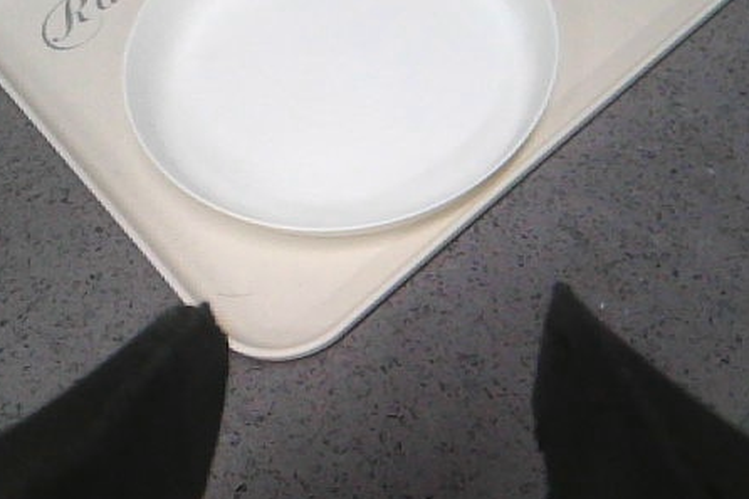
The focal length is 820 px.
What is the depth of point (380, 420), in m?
0.283
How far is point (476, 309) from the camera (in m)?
0.302
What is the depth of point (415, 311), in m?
0.303
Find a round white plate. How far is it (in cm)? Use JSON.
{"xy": [343, 61], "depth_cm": 36.5}
